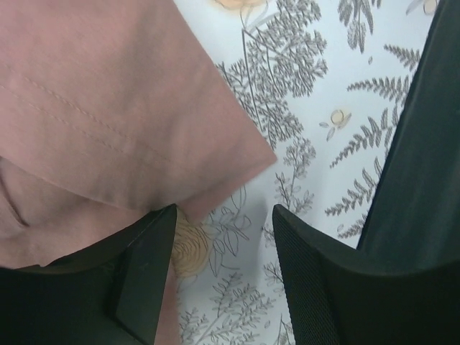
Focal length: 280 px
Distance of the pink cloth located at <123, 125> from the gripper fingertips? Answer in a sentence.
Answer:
Measured from the fingertips, the pink cloth located at <123, 125> is 7.2 cm away.
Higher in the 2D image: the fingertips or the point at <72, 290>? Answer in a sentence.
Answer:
The fingertips are higher in the 2D image.
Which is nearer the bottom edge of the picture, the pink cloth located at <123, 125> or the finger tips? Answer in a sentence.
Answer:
The finger tips are nearer the bottom of the picture than the pink cloth located at <123, 125>.
